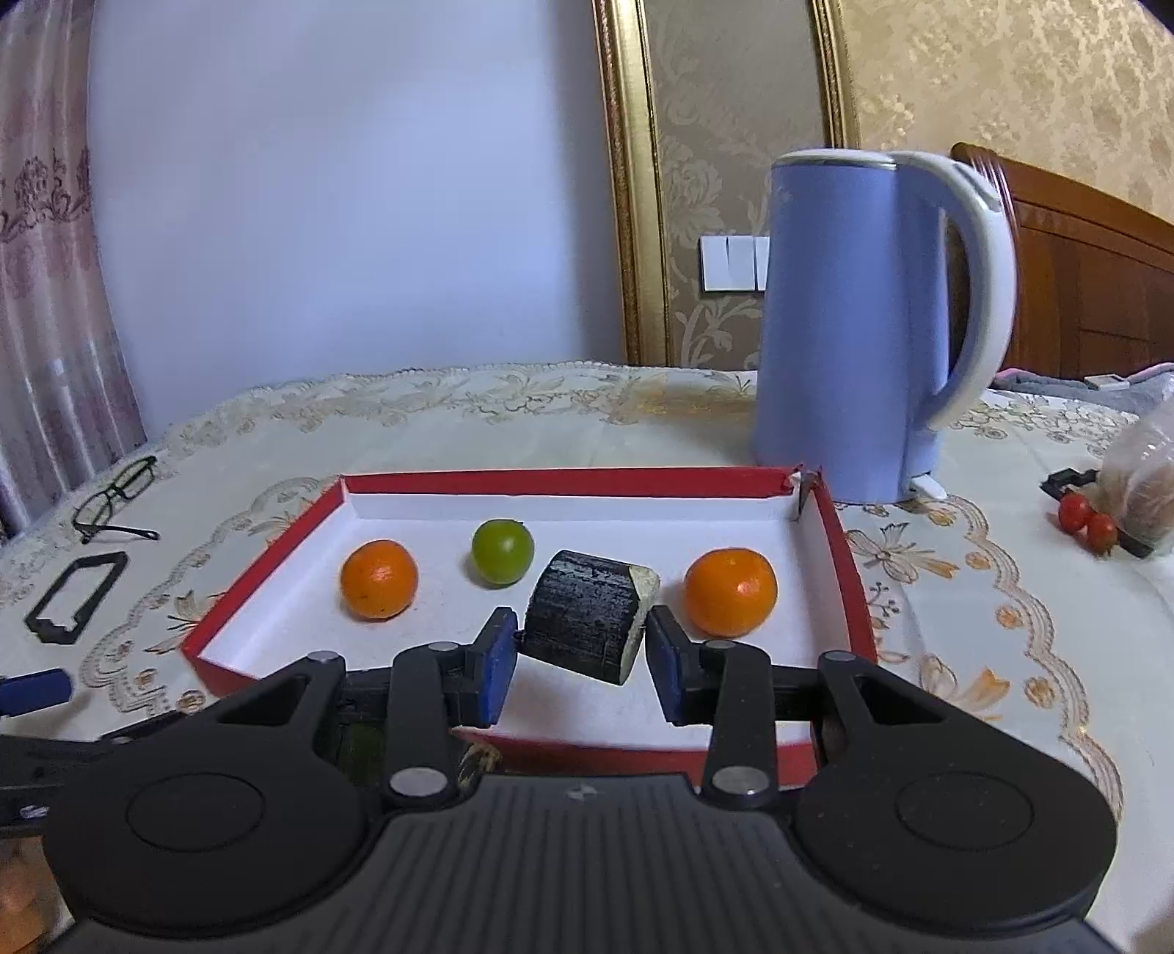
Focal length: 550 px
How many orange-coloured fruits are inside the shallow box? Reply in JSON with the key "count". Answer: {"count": 2}
Could you tell me the width of the green lime located at (503, 552) in meters? Answer: 0.034 m
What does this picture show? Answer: A gripper holds a dark-skinned, pale-fleshed chunk over a shallow box of round fruit on a patterned tablecloth, with a kettle standing nearby.
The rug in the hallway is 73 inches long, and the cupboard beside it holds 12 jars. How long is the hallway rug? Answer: The hallway rug is 73 inches long.
